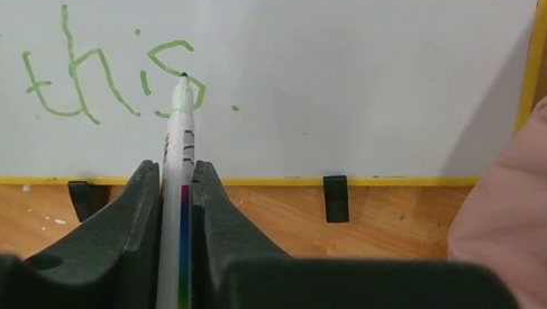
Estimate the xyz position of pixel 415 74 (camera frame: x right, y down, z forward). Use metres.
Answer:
(0.067, -0.039, 0.244)

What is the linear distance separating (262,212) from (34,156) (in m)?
0.152

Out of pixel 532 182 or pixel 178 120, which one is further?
pixel 532 182

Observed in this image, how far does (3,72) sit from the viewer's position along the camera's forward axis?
0.259 m

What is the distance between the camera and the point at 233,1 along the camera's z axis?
22.7 centimetres

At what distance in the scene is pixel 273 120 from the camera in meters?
0.266

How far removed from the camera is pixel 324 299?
1.37 inches

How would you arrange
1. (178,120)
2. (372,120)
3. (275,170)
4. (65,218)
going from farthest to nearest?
(65,218) > (275,170) > (372,120) > (178,120)

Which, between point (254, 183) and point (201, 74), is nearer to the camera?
point (201, 74)

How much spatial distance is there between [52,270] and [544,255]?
22.8 centimetres

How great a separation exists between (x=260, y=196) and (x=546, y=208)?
157 millimetres

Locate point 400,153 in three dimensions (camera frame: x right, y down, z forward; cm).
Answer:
(6.6, -0.1, 27.2)

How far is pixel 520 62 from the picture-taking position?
0.778 ft

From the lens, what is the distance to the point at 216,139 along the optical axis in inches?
10.87

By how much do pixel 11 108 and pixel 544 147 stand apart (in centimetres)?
27.1

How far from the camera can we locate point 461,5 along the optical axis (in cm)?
22.3

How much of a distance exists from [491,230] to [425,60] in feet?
0.269

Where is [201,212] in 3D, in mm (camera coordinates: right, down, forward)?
(-15, 12, 101)

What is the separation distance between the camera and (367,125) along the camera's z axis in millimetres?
263

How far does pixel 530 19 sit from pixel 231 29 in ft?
0.436

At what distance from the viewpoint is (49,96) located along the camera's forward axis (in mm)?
267

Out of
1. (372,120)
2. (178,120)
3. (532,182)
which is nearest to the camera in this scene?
(178,120)

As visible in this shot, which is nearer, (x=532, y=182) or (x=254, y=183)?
(x=532, y=182)
